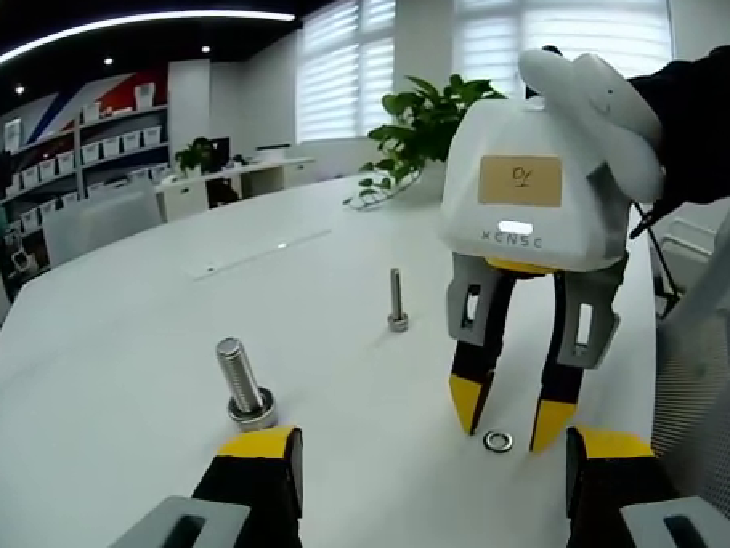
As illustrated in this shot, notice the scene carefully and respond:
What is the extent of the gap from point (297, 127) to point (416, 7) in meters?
2.37

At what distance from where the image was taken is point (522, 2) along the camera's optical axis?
71.34 inches

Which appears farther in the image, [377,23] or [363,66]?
[363,66]

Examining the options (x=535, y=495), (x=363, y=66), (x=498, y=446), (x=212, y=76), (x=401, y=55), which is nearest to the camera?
(x=535, y=495)

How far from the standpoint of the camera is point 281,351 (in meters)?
0.30

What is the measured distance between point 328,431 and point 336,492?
5.0 centimetres

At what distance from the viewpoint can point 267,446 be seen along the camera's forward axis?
0.308 ft

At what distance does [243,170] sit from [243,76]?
353.6 centimetres

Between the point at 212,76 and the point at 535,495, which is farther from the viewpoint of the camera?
the point at 212,76

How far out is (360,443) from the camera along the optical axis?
0.658 feet

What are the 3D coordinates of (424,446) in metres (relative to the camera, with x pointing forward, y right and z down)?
(0.193, 0.034, 0.109)

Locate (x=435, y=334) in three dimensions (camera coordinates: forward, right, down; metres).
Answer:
(0.310, 0.066, 0.057)

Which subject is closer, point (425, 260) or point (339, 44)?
point (425, 260)

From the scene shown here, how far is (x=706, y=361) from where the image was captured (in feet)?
0.55

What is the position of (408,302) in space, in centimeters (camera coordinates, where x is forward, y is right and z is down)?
(37.2, 4.8, 3.1)

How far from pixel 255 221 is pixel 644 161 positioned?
0.82 metres

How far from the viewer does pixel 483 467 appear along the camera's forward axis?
17.0 centimetres

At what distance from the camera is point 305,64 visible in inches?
155.20

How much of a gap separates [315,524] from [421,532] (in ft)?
0.19

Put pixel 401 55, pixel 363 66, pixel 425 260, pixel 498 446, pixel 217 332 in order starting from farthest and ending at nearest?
pixel 363 66
pixel 401 55
pixel 425 260
pixel 217 332
pixel 498 446

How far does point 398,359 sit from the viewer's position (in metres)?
0.28

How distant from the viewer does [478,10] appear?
2097 mm

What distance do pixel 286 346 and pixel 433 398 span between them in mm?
148
